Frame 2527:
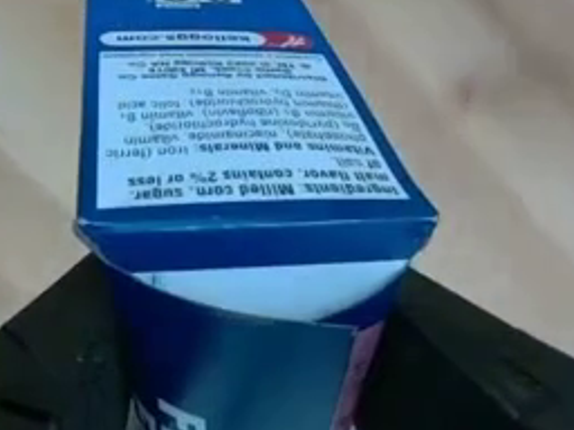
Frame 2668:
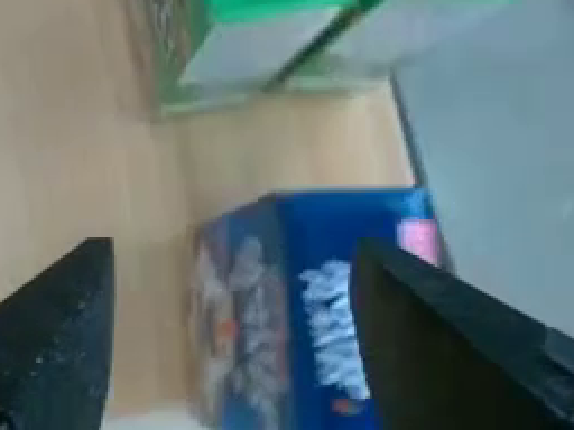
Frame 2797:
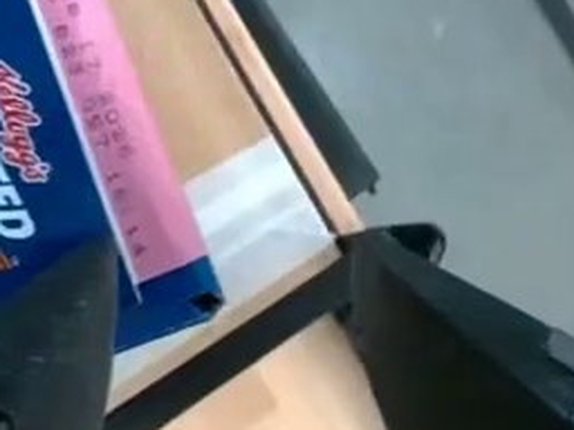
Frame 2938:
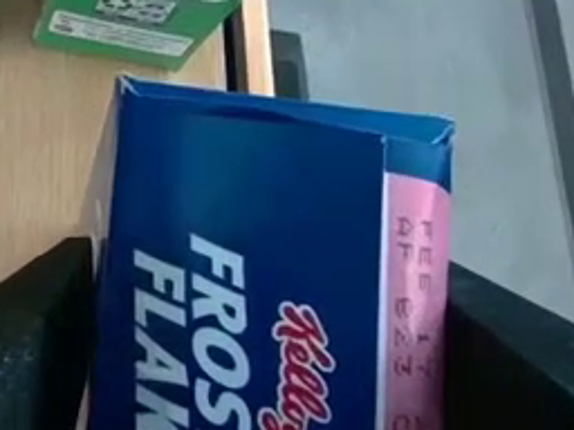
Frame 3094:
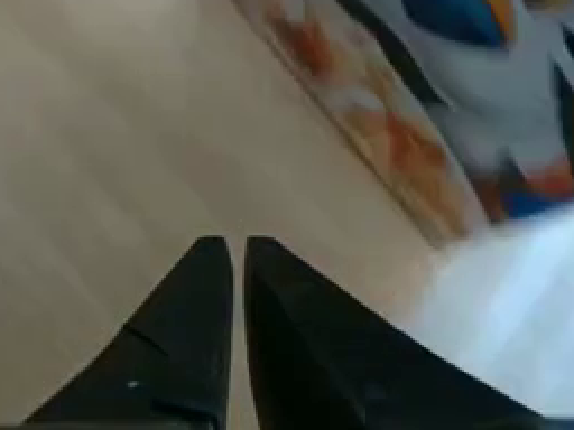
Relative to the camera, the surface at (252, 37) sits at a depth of 5.5 inches.
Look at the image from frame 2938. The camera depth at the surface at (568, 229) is 62.9 inches.
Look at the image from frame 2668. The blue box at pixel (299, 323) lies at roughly 7.2 inches from the camera.
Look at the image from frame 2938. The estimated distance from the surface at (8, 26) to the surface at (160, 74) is 1.8 inches.
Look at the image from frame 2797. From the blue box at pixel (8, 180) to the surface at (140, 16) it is 5.8 inches.
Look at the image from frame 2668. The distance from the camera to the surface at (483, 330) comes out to 3.1 inches.
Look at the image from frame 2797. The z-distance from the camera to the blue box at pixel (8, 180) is 4.1 inches.
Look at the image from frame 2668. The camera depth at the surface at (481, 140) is 60.0 inches.
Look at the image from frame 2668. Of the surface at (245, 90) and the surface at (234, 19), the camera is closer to the surface at (234, 19).
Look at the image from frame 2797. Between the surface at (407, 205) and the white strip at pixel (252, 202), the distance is 47.6 inches.
